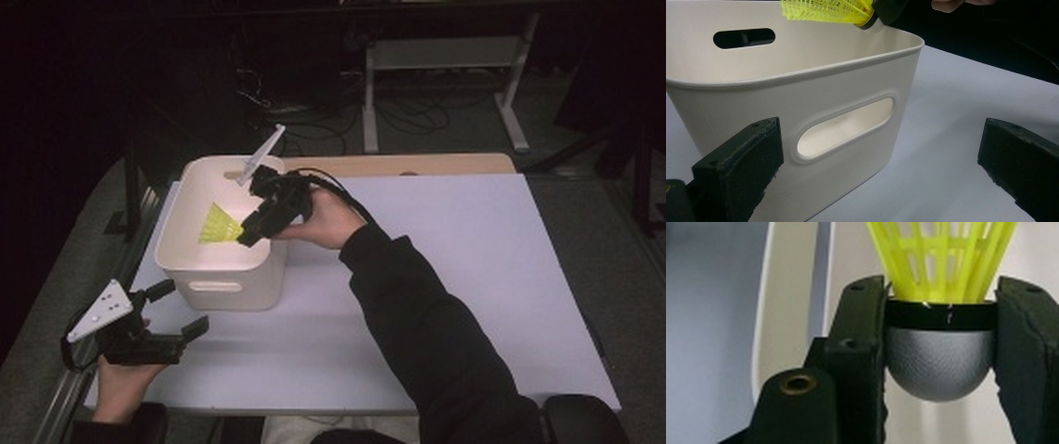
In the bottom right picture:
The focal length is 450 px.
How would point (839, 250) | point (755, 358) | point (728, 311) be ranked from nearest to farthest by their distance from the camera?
point (755, 358) < point (839, 250) < point (728, 311)

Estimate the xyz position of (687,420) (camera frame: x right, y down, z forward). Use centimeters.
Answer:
(-10.6, 5.2, 28.8)

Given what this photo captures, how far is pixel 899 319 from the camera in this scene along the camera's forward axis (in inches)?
3.65

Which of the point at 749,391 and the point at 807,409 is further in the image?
the point at 749,391

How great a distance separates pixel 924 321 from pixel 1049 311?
0.024 metres

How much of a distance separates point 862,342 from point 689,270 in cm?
28.2

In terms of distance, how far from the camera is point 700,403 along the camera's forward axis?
290mm

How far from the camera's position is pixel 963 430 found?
0.253 metres

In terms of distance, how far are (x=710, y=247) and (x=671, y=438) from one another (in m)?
0.133

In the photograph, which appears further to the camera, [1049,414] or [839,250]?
[839,250]

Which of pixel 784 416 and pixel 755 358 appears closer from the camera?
pixel 784 416

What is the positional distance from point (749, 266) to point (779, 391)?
26.4cm

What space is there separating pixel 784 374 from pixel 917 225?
0.036 meters

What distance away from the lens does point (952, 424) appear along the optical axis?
0.838 feet

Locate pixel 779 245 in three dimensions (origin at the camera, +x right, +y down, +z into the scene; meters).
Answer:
(-0.027, -0.029, 0.146)

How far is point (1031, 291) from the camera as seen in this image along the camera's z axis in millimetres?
93

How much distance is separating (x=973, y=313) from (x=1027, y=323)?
1.3 centimetres

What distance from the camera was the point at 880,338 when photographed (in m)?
0.080

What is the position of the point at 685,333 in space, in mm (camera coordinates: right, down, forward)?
(-117, 0, 308)

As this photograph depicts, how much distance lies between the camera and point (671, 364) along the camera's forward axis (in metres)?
0.302

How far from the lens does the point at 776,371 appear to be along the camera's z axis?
137 millimetres

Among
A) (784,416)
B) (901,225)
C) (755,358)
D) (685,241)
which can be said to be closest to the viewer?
(784,416)

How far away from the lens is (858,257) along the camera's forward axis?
224 mm
